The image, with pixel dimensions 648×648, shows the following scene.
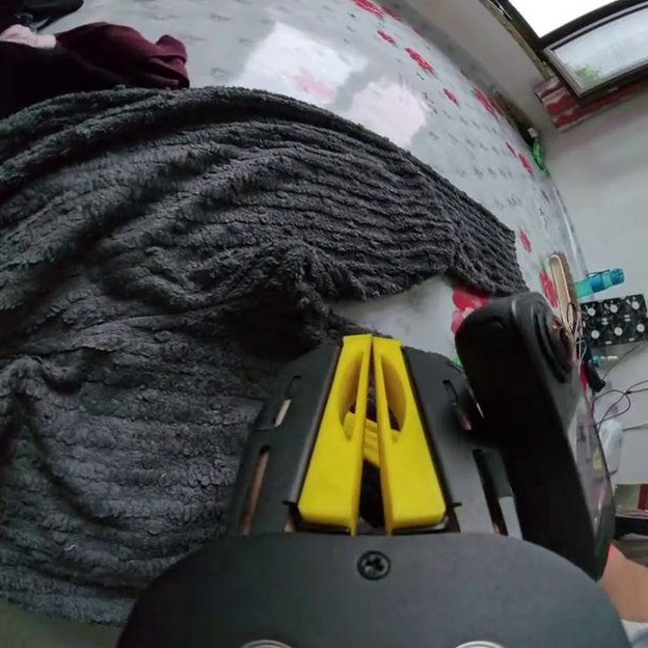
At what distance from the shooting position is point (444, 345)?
1.557ft

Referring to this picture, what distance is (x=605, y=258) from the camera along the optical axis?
1.148 meters

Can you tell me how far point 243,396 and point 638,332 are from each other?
1.713m

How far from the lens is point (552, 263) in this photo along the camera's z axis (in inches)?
38.00

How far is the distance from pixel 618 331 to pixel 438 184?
1305 millimetres

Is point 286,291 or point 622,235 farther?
point 622,235

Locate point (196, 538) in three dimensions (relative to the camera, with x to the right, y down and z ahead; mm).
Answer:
(-125, 188, 213)

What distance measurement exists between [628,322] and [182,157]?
1.789m

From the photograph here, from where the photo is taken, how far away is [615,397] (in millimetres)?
950

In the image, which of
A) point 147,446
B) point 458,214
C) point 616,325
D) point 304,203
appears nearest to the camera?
point 147,446

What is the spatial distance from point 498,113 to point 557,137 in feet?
2.053

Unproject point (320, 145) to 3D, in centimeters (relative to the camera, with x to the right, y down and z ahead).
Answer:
(-1.6, -28.7, 43.1)

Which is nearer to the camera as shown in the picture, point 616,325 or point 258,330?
point 258,330

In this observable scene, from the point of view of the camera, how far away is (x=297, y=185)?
382mm

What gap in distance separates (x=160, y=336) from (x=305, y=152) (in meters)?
0.323

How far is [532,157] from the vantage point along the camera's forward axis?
144.5 cm

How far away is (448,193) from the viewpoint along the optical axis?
0.595 m

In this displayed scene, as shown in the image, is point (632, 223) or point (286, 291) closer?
point (286, 291)

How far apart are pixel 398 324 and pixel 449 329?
128 millimetres

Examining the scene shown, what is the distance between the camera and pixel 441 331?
48.1 cm

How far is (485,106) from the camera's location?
3.925 feet

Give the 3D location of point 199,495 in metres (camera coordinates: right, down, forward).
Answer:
(-0.120, 0.152, 0.231)

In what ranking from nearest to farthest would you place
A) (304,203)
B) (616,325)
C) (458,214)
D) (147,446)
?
(147,446), (304,203), (458,214), (616,325)
